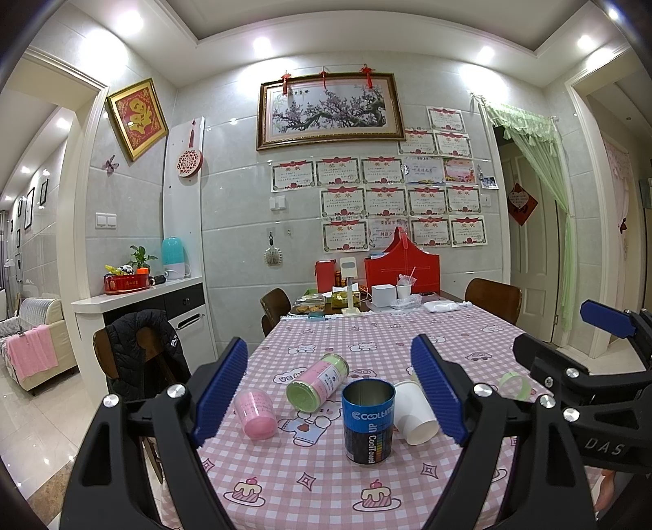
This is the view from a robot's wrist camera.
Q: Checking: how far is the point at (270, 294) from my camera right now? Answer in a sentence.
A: From the lens, the point at (270, 294) is about 119.3 cm away.
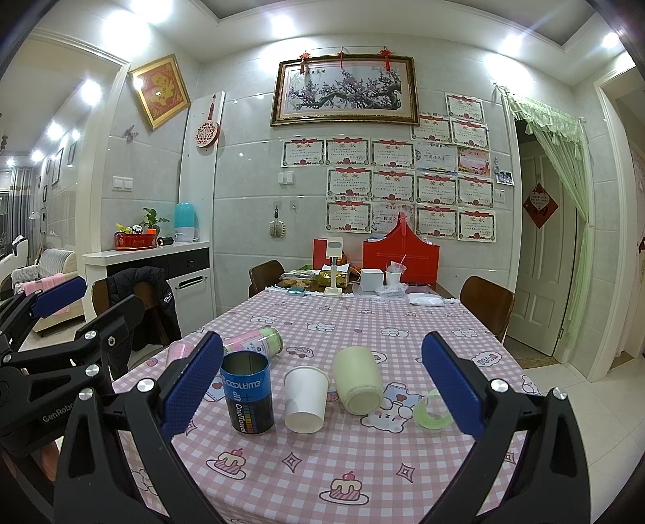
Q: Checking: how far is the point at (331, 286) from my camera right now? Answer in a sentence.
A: From the lens, the point at (331, 286) is about 103.2 cm away.
